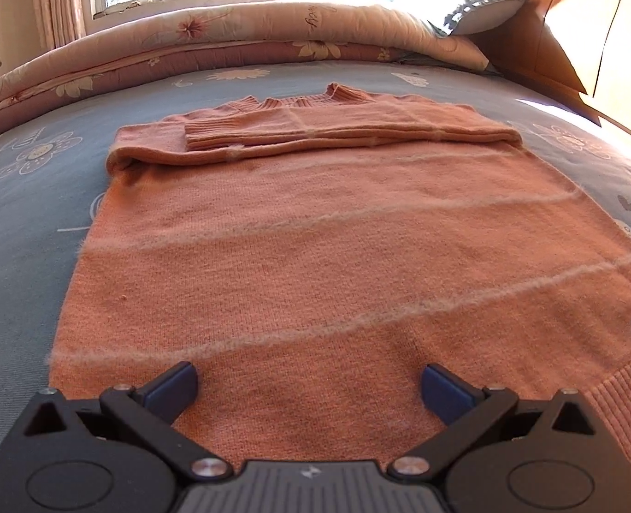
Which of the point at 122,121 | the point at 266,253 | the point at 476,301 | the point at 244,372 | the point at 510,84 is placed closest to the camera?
the point at 244,372

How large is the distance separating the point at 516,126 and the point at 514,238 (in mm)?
384

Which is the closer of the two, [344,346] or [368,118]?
[344,346]

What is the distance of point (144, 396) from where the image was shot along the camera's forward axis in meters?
0.09

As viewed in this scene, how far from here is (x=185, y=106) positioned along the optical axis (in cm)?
50.5

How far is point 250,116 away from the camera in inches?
15.13

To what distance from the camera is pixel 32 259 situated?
8.34 inches

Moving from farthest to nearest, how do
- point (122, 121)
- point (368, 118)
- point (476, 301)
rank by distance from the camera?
point (122, 121)
point (368, 118)
point (476, 301)

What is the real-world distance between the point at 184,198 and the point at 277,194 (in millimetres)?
75

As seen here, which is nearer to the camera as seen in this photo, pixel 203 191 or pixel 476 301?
pixel 476 301

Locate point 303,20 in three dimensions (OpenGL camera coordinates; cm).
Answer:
(-3.1, 65.5, -79.1)

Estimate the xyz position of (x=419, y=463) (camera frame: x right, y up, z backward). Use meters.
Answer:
(0.021, -0.041, -0.057)

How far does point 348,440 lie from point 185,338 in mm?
92

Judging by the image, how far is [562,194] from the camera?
0.928ft

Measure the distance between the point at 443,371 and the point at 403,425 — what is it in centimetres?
2.9

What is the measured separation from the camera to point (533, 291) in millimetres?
183

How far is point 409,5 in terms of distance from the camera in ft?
3.12

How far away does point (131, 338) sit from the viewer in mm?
155

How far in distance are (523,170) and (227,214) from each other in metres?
0.31

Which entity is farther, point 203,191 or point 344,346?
point 203,191

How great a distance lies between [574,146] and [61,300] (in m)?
0.71

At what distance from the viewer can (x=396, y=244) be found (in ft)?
0.69

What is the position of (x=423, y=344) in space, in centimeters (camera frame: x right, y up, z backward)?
(5.2, -4.2, -15.6)
